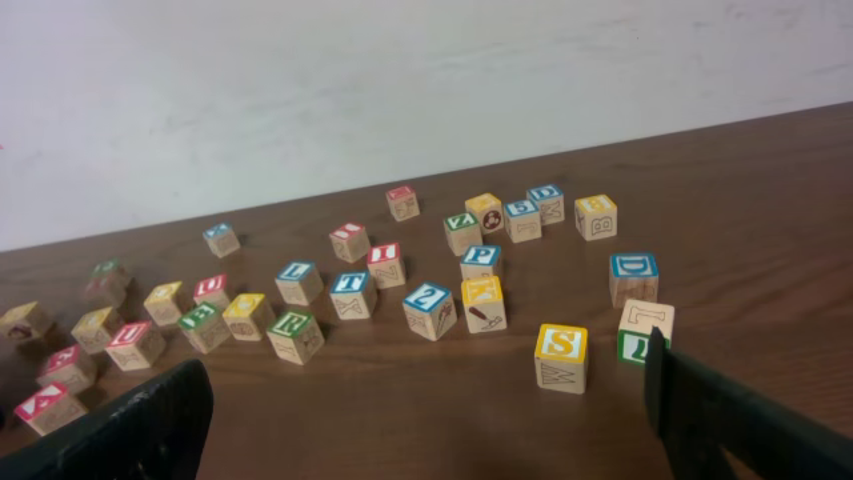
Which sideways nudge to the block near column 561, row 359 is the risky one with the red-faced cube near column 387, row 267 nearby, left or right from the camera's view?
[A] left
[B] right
A
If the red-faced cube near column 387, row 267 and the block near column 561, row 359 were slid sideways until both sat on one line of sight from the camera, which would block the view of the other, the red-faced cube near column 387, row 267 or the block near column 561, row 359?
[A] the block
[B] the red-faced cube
A
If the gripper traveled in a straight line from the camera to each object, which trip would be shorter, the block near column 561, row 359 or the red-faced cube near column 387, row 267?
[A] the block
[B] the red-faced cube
A
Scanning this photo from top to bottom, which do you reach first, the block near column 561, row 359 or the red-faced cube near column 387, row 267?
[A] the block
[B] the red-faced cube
B
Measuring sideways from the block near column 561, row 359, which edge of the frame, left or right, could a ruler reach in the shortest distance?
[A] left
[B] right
B
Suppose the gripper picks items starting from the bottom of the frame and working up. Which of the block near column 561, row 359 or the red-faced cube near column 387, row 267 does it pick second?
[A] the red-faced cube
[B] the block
A
